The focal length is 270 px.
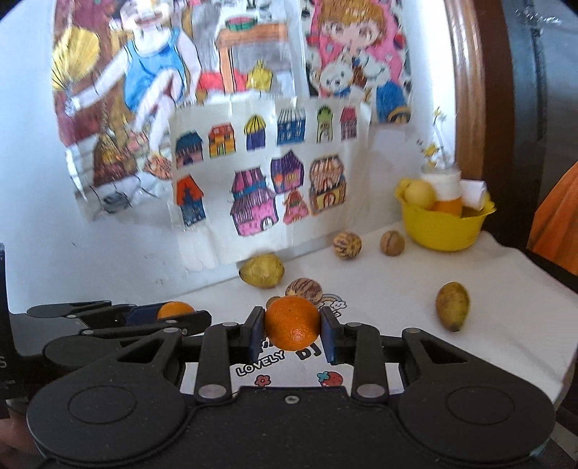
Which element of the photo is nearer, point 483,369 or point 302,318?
point 483,369

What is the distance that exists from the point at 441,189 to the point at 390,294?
216 mm

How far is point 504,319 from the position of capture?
305mm

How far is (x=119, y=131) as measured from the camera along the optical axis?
0.977ft

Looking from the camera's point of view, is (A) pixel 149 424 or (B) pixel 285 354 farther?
(B) pixel 285 354

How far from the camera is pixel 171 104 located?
0.32 meters

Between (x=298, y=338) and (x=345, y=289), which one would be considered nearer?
(x=298, y=338)

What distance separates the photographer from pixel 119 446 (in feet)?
0.11

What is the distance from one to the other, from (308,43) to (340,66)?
7.4 cm

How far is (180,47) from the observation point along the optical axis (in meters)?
0.28

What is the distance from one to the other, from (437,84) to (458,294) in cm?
48.0

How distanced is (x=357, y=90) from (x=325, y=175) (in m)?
0.18

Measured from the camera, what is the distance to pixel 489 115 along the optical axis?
16.22 inches

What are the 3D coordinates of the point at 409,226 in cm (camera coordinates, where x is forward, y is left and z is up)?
(49.8, -23.2, 4.5)

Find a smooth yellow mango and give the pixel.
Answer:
[452, 306]

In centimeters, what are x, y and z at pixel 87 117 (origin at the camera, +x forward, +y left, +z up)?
(26.2, 28.3, 18.3)

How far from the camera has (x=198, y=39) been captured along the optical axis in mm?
285

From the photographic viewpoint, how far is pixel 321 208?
19.23 inches
